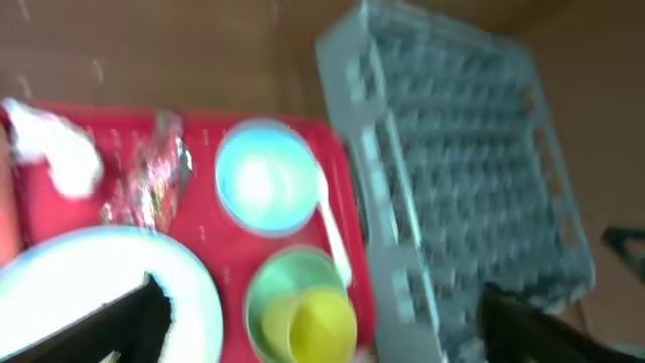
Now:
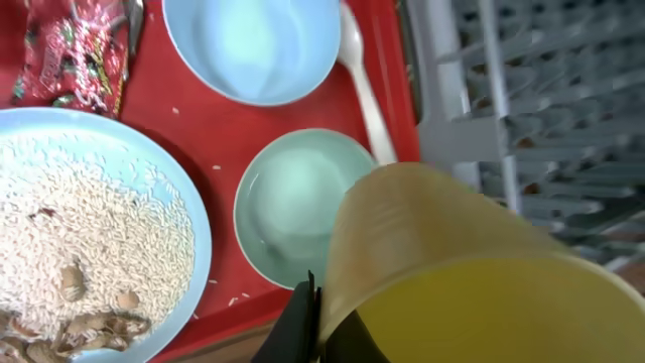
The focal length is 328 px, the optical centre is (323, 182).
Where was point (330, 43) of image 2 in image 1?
[311, 193]
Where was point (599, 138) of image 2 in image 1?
[484, 259]
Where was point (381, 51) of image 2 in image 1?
[340, 196]
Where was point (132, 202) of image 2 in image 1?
hidden
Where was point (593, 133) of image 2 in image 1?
[480, 255]
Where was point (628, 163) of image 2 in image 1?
[506, 278]
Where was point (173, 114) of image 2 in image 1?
[201, 233]
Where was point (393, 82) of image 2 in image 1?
[348, 217]
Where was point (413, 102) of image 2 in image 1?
[362, 231]
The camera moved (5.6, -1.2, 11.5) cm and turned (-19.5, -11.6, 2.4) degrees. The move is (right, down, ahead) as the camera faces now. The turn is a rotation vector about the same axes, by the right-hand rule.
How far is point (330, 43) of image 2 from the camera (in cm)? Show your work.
Same point in image 1: (311, 193)
Lens distortion: small
Without the rotation = (311, 193) rotated by (19.5, 11.6, -2.4) degrees = (378, 76)
Shift in x = 378 - 330 = 48 px
Pixels from centre = 378 - 323 = 55 px
Depth = (focal length · move right - pixels from centre · move ahead) / shift = (328 · 5.6 - 55 · 11.5) / 48 = (1836.8 - 632.5) / 48 = 1204.3 / 48 = 25.1 cm
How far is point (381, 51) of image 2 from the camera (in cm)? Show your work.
Same point in image 1: (340, 196)
Lens distortion: small
Without the rotation = (340, 196) rotated by (19.5, 11.6, -2.4) degrees = (409, 77)
Shift in x = 409 - 381 = 28 px
Pixels from centre = 409 - 323 = 86 px
Depth = (focal length · move right - pixels from centre · move ahead) / shift = (328 · 5.6 - 86 · 11.5) / 28 = (1836.8 - 989) / 28 = 847.8 / 28 = 30.3 cm
